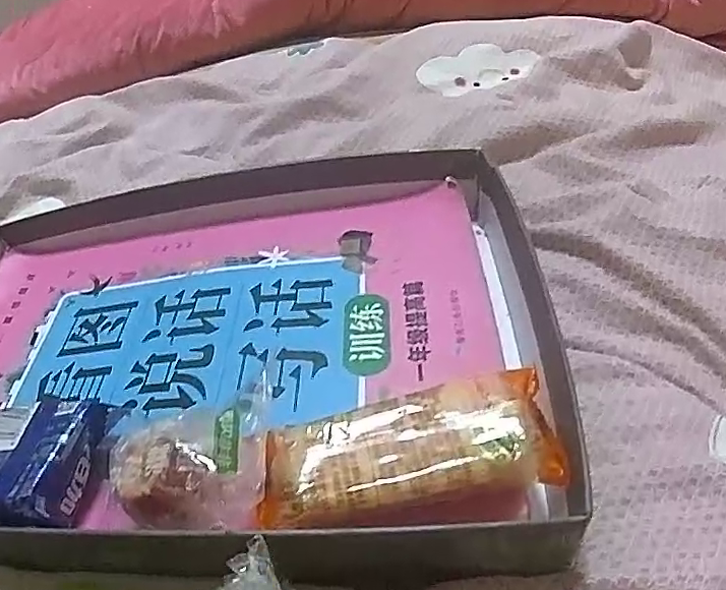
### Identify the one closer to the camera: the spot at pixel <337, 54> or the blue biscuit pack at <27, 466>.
the blue biscuit pack at <27, 466>

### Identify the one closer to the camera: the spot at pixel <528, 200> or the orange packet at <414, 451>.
the orange packet at <414, 451>

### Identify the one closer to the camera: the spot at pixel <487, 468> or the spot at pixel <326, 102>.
the spot at pixel <487, 468>

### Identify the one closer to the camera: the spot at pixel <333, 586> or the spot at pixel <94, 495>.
the spot at pixel <333, 586>

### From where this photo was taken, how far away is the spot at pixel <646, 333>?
roughly 0.250 m

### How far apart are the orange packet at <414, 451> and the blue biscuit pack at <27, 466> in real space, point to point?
roughly 0.134 m

